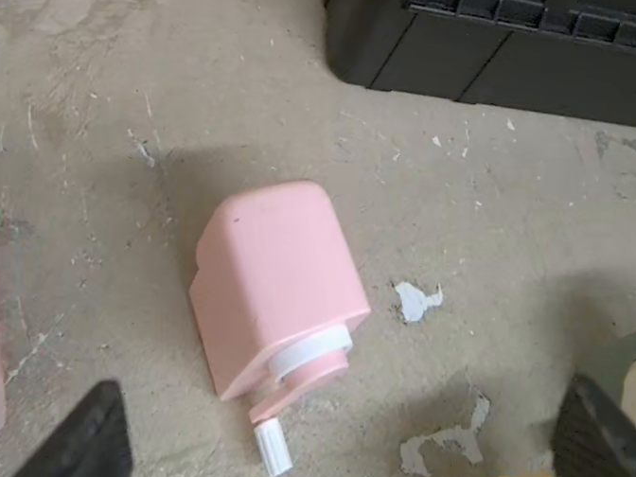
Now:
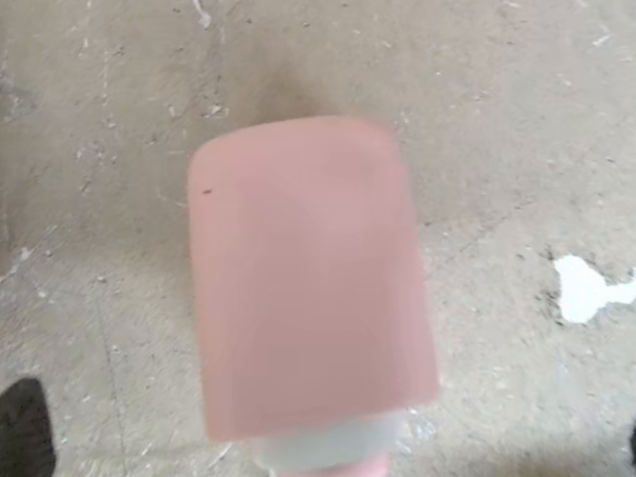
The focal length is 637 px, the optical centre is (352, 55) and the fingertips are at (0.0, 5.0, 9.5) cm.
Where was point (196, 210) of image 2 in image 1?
[234, 234]
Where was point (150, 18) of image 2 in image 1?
[111, 163]
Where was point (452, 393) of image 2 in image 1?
[352, 376]
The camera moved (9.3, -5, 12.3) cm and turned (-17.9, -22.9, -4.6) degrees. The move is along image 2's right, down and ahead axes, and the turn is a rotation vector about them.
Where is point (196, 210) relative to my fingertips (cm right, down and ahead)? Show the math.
In image 1: (234, 234)
Lens distortion: small
With the camera's turn undone = (234, 234) rotated by (17.9, 22.9, 4.6) degrees = (488, 29)
Parallax in x = 488 − 196 = 292 px
Pixels from centre = 488 − 352 = 136 px
Depth = (focal length × move right − pixels from centre × move ahead) ÷ parallax = (637 × 9.3 − 136 × 12.3) ÷ 292 = (5924.1 − 1672.8) ÷ 292 = 4251.3 ÷ 292 = 14.6 cm
Right of the camera ≈ -3.6 cm
Down from the camera ≈ 3.3 cm
Offset = (right, down, depth) − fingertips = (-3.6, 3.3, 14.6) − (0.0, 5.0, 9.5) = (-3.6, -1.7, 5.1) cm
Would closing now pinch that exact spot? no
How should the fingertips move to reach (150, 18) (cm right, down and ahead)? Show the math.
In image 1: (111, 163)
Lens distortion: small
With the camera's turn undone = (111, 163) rotated by (17.9, 22.9, 4.6) degrees = (378, -49)
Parallax in x = 378 − 150 = 228 px
Pixels from centre = 378 − 352 = 26 px
Depth = (focal length × move right − pixels from centre × move ahead) ÷ parallax = (637 × 9.3 − 26 × 12.3) ÷ 228 = (5924.1 − 319.8) ÷ 228 = 5604.3 ÷ 228 = 24.6 cm
Right of the camera = (x − centre x) × depth ÷ focal length = (150 − 352) × 24.6 ÷ 637 = -7.8 cm
Down from the camera = (y − centre y) × depth ÷ focal length = (18 − 55) × 24.6 ÷ 637 = -1.4 cm
Offset = (right, down, depth) − fingertips = (-7.8, -1.4, 24.6) − (0.0, 5.0, 9.5) = (-7.8, -6.4, 15.1) cm
Would closing now pinch that exact spot? no
